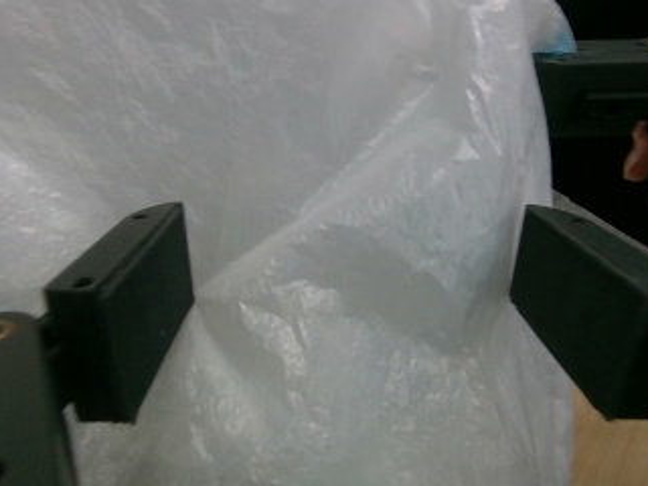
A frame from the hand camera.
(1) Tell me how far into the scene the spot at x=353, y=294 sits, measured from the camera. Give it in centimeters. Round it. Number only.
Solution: 11
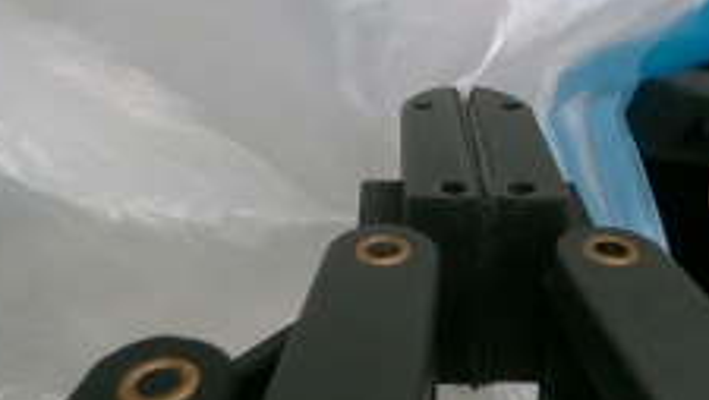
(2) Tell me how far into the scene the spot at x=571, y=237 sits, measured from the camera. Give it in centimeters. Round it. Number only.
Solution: 8
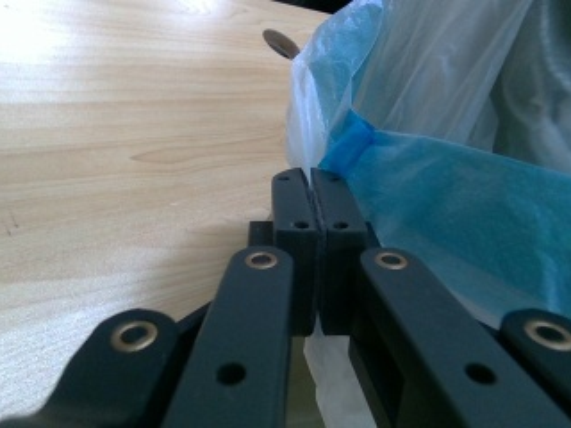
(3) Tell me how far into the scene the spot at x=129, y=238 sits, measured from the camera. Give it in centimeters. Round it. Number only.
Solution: 20
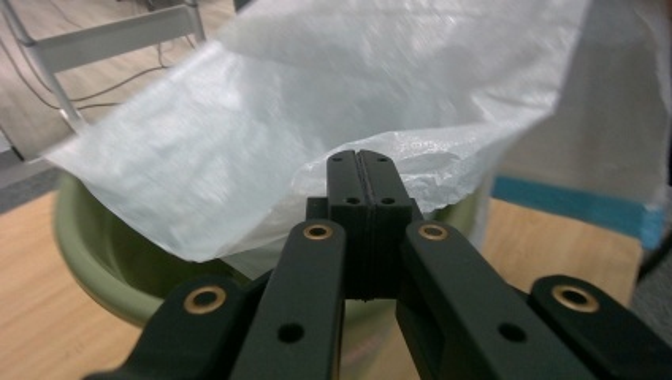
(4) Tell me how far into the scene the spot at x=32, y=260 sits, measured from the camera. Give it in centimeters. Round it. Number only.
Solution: 37
